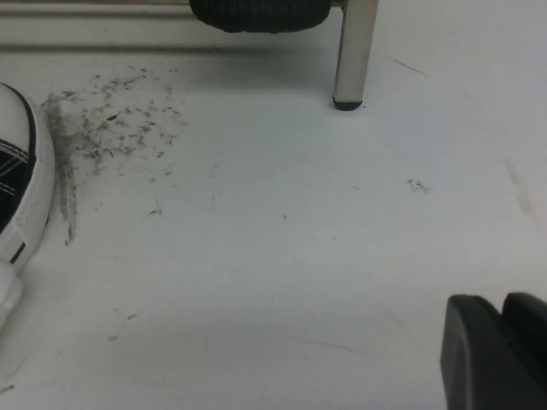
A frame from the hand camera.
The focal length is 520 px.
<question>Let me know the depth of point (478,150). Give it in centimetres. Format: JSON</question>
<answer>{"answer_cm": 35.7}</answer>
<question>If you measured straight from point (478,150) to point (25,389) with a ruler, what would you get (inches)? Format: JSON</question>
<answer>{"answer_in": 12.0}</answer>
